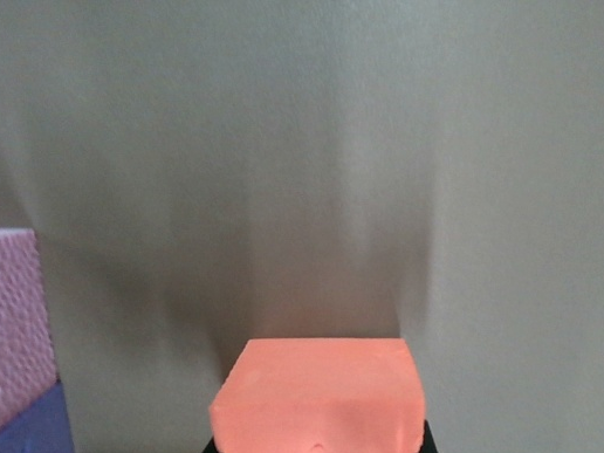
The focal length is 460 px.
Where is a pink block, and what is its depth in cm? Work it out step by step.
Pixel: (15, 369)
Edge pixels: (16, 230), (16, 416)
Apparent size = 416 - 230 = 186 px
Actual size: about 6.2 cm
Distance = focal length * actual size / apparent size = 460 * 6.2 / 186 = 15.3 cm
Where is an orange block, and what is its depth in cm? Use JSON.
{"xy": [317, 418], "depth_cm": 12.2}
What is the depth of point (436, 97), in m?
0.17
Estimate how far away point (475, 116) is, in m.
0.17
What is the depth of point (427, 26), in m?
0.16
